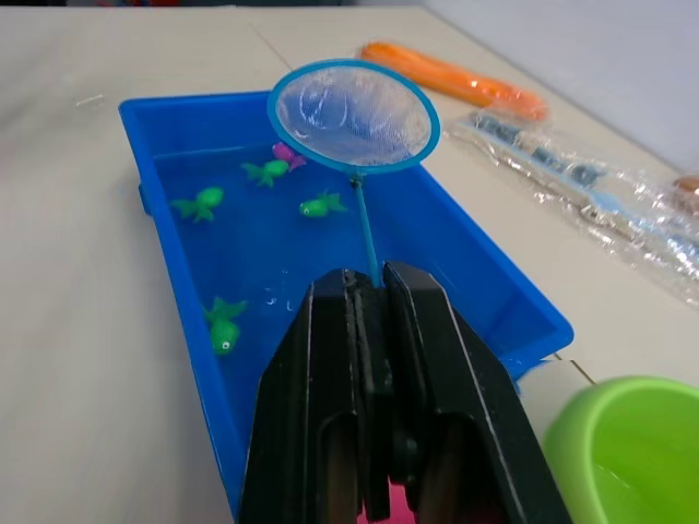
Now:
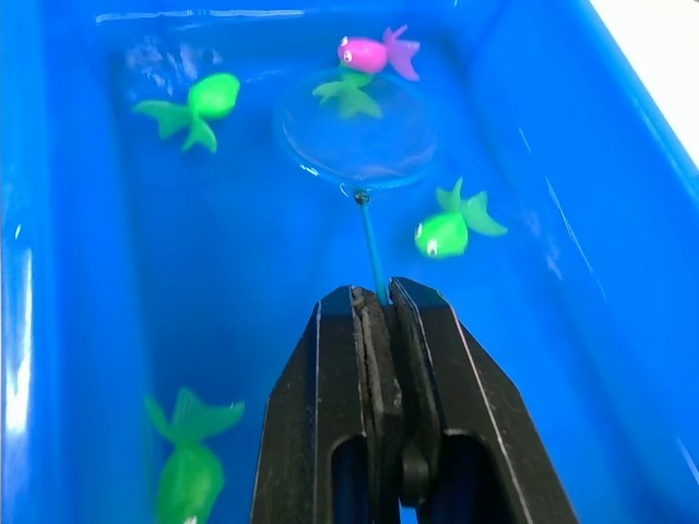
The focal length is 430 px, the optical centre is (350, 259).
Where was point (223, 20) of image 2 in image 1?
[226, 161]
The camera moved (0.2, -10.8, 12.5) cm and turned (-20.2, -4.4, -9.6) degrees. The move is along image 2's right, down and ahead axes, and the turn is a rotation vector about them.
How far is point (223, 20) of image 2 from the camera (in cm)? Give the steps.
Same point in image 1: (226, 161)
Lens distortion: small
Corrected for the turn = (226, 161) rotated by (20.2, 4.4, 9.6) degrees = (278, -37)
Shift in y = -37 - 20 = -57 px
Pixels from centre = -37 - 259 = -296 px
Depth = (focal length * move down - pixels from centre * move ahead) / shift = (430 * (-10.8) - (-296) * 12.5) / (-57) = (-4644 - (-3700)) / (-57) = -944 / (-57) = 16.6 cm
